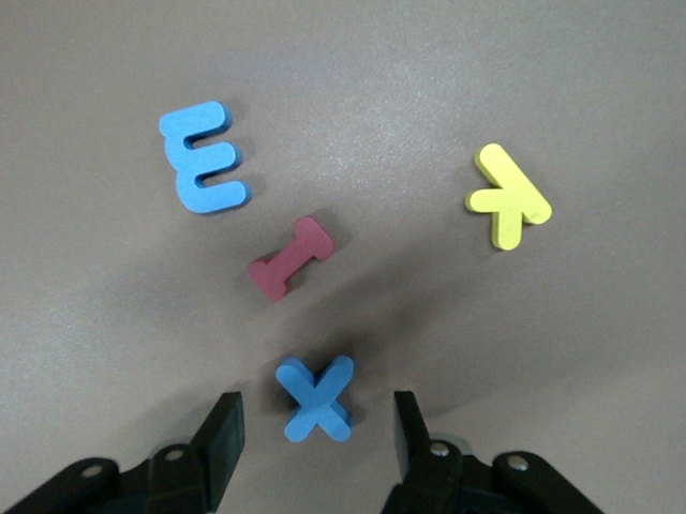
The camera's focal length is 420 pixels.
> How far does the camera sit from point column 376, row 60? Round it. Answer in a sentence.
I'd say 6 inches.
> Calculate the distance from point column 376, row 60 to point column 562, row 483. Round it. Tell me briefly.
Around 5 inches, point to point.
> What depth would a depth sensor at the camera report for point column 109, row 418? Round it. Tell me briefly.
7 inches, roughly.
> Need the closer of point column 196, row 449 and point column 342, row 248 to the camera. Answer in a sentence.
It's point column 196, row 449.
